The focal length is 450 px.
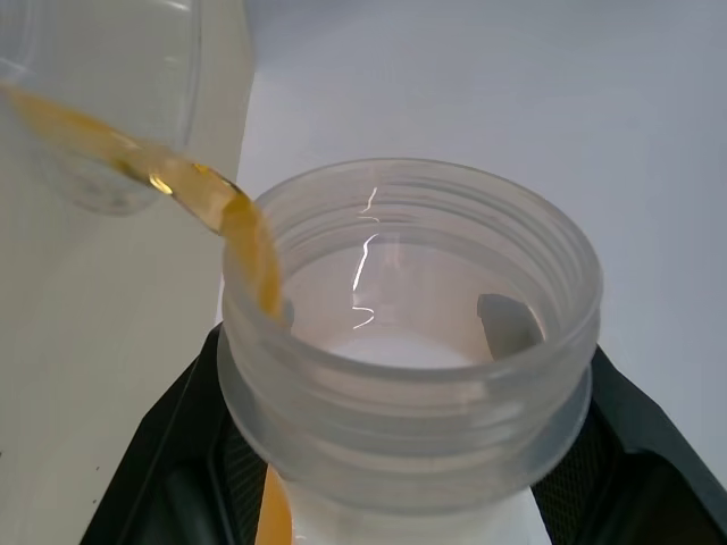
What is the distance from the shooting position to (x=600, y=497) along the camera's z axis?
2.47 inches

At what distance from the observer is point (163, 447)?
61 millimetres

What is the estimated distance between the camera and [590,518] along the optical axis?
0.07m

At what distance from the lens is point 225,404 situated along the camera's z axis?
6.5 cm

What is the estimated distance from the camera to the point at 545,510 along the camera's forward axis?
0.07 metres

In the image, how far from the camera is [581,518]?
0.216ft

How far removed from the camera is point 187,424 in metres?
0.06

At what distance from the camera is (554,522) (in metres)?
0.07

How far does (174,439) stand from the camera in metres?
0.06
